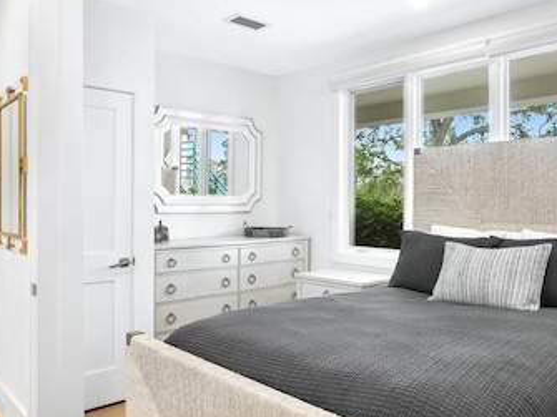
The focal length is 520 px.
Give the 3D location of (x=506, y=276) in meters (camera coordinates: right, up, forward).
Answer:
(1.08, -0.32, 2.39)

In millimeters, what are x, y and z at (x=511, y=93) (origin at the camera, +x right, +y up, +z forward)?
(1538, 757, 3317)

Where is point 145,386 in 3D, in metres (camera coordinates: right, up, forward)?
(-0.51, -0.69, 2.05)

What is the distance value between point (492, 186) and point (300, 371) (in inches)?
85.6

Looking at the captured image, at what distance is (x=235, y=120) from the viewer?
180 inches

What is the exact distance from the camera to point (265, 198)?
4.85m

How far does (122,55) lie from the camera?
328 centimetres

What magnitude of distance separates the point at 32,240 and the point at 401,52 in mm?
2878

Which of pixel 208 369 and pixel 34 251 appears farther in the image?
pixel 34 251

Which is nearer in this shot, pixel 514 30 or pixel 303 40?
pixel 514 30

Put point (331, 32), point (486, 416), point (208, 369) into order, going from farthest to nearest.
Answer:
point (331, 32) → point (208, 369) → point (486, 416)

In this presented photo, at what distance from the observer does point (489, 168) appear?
128 inches

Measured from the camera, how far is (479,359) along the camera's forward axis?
1512 mm

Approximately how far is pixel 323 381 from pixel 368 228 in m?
2.85

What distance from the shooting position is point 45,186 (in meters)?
2.37

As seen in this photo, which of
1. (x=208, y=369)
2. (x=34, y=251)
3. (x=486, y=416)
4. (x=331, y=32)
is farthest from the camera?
(x=331, y=32)

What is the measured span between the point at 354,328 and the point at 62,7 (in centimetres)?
193

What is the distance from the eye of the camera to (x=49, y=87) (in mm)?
2376

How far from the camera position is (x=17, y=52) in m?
2.76

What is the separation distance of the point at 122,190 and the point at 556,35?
2782 millimetres

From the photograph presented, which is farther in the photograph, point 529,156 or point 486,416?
point 529,156

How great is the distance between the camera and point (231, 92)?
460 cm

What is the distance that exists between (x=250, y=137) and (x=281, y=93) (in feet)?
1.81
